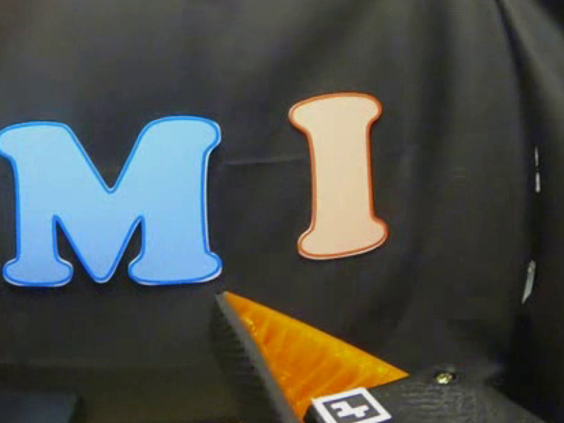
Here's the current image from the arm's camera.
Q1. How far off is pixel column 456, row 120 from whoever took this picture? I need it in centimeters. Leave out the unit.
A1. 72.9

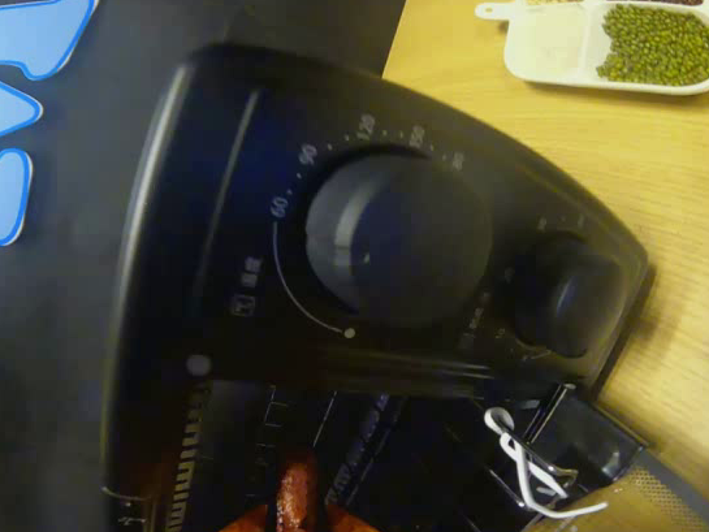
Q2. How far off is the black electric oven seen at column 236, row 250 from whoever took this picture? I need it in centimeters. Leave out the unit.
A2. 7.5

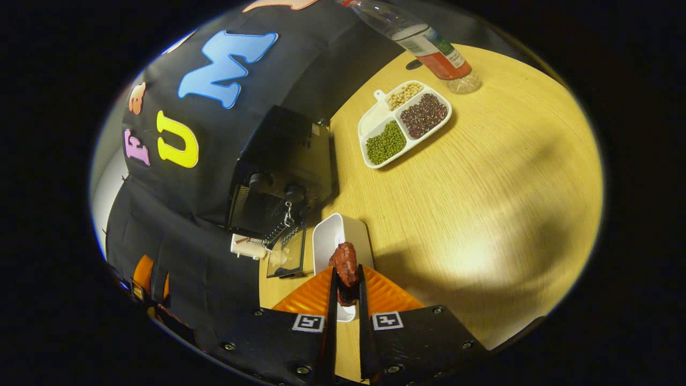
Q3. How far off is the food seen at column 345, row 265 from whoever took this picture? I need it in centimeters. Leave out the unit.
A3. 12.3

